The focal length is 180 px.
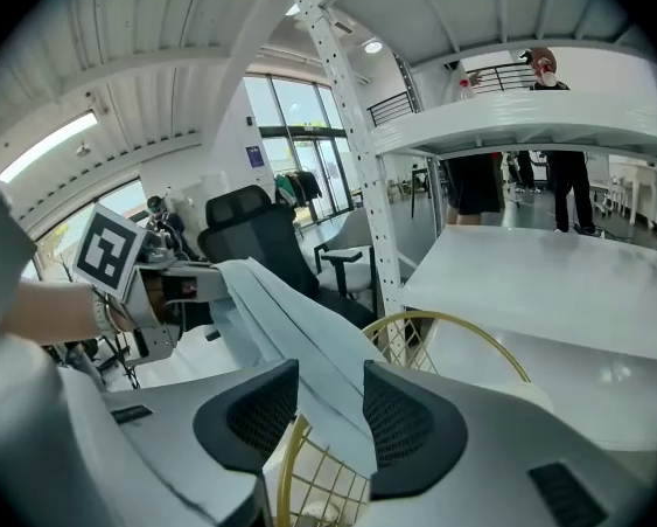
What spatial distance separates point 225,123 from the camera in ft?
8.707

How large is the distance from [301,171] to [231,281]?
4.302m

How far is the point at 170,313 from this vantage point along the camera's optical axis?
149 millimetres

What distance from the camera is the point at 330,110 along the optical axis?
4.563 meters

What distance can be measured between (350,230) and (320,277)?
42.6 cm

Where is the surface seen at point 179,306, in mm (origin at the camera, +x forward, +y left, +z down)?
(159, 168, 47)

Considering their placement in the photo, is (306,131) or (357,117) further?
(306,131)

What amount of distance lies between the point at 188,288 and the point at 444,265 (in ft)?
1.883

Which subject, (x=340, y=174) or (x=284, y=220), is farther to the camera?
(x=340, y=174)

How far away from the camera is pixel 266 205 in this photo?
927 millimetres

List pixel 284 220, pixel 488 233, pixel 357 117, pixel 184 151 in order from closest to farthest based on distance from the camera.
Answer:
1. pixel 357 117
2. pixel 488 233
3. pixel 284 220
4. pixel 184 151

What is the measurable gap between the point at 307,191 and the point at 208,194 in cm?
211.0

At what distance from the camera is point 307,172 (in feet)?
12.784

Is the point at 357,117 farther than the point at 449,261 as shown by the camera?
No

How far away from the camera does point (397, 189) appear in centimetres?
549.4

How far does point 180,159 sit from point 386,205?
12.222 ft

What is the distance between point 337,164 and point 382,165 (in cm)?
544.1

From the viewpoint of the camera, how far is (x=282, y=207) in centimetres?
96.6

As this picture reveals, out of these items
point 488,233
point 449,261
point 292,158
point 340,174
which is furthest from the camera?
point 340,174

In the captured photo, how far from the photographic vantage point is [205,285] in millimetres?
155

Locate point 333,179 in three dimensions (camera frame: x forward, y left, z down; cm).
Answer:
(490.5, -13.5, -247.0)

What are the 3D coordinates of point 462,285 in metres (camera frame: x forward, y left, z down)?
(0.364, -0.326, 0.051)

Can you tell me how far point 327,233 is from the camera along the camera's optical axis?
380.2cm
